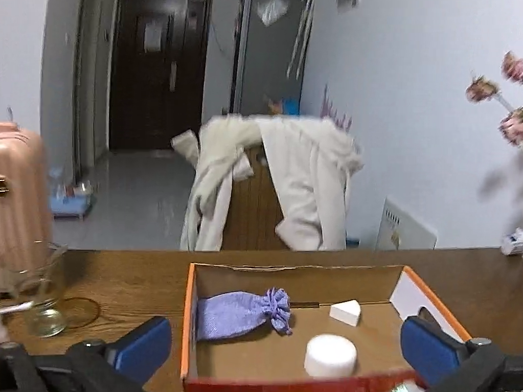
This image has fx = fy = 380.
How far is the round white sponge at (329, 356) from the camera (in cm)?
44.6
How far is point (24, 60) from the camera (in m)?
1.965
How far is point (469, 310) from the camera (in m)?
0.602
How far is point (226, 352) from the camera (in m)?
0.453
